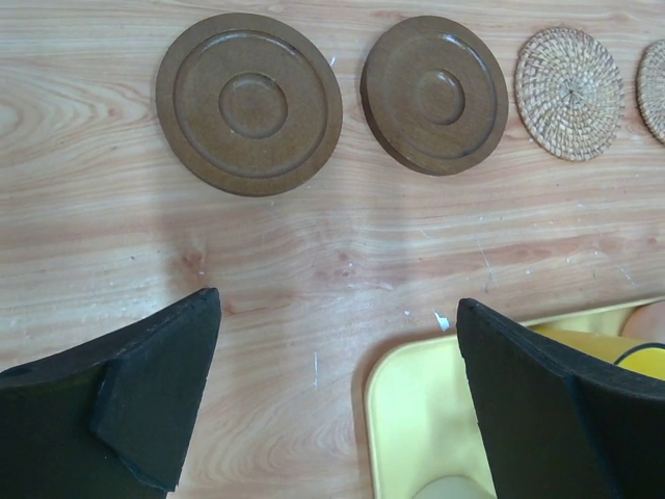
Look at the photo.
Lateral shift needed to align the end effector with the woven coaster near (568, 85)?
I'd say 17.7 cm right.
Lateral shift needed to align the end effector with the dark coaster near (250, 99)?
I'd say 5.6 cm left.
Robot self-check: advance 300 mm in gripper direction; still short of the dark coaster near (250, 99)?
nope
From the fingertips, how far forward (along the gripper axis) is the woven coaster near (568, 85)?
Around 22.6 cm forward.
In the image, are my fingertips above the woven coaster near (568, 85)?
Nope.
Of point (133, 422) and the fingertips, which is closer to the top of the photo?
The fingertips are nearer the top of the photo than point (133, 422).
